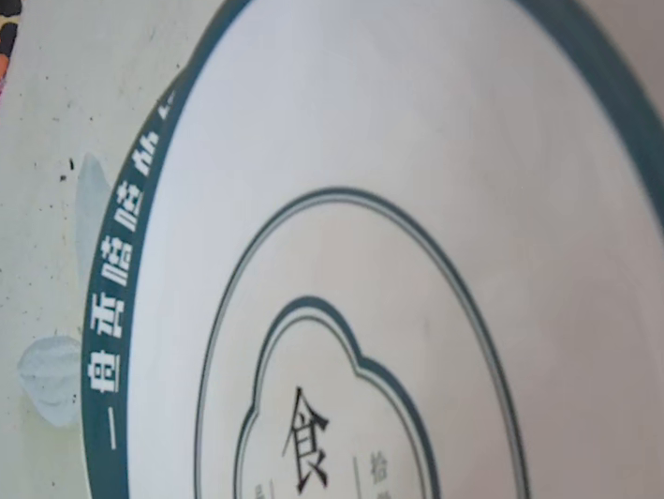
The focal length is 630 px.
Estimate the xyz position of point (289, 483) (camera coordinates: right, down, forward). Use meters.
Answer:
(-0.010, 0.053, 0.153)

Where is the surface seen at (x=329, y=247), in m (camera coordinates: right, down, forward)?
(0.001, 0.000, 0.145)

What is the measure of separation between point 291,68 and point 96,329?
0.096 metres

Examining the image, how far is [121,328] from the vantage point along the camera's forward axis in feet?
0.642

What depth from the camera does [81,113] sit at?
0.258m

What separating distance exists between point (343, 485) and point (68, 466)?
0.546 ft

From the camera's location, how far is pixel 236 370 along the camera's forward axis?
0.167 metres

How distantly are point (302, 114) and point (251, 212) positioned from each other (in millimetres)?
27

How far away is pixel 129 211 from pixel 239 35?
0.189ft

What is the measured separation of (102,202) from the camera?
9.77 inches

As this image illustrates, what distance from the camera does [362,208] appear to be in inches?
5.37

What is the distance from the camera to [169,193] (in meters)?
0.183

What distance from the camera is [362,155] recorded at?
0.136m

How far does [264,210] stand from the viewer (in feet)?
0.524

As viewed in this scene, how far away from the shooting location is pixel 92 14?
253mm

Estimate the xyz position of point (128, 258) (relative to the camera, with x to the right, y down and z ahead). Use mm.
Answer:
(-53, 4, 193)
